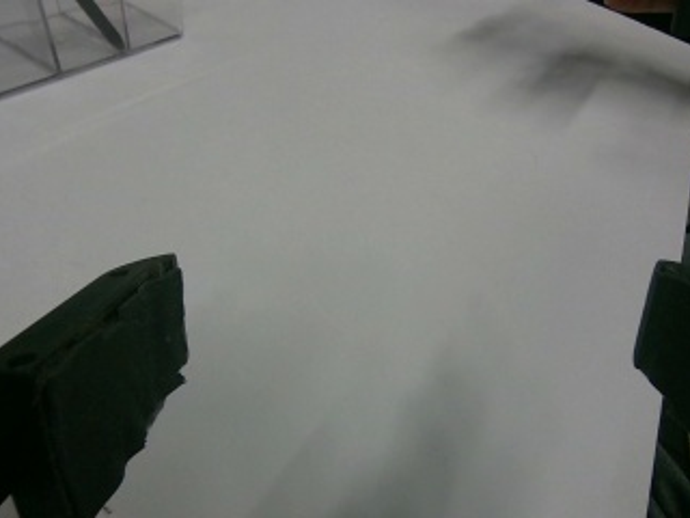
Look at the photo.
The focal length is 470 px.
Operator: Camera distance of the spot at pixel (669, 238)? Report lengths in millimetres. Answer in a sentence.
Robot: Looking through the camera, the spot at pixel (669, 238) is about 243 mm away.
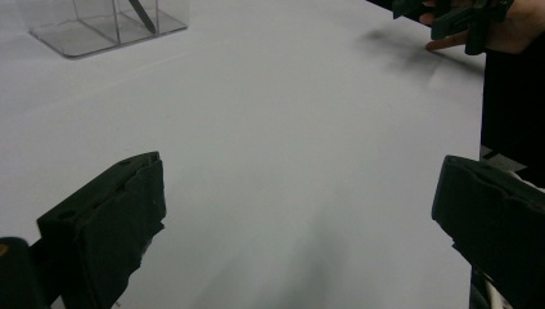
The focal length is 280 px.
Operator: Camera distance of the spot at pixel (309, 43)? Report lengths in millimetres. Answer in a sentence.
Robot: Looking through the camera, the spot at pixel (309, 43) is about 344 mm away.
